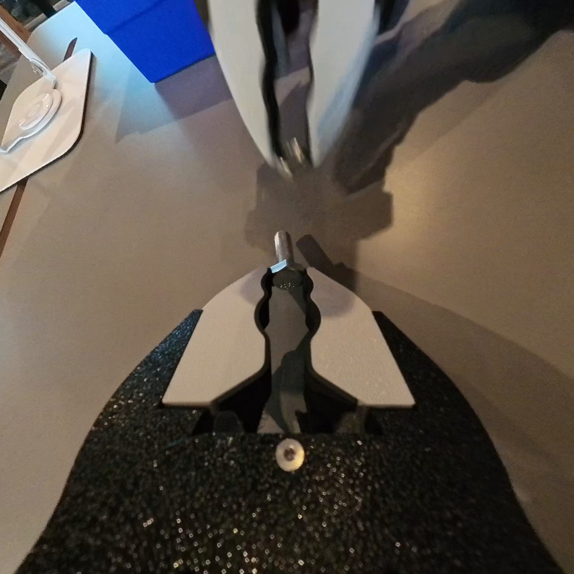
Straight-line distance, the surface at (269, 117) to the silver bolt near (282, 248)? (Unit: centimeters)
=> 6.3
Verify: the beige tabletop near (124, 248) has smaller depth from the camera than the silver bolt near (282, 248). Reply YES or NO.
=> NO.
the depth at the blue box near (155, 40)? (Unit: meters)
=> 0.241
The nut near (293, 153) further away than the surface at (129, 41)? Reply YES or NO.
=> NO.
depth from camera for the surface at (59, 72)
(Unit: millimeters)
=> 375
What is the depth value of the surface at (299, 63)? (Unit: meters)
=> 0.215
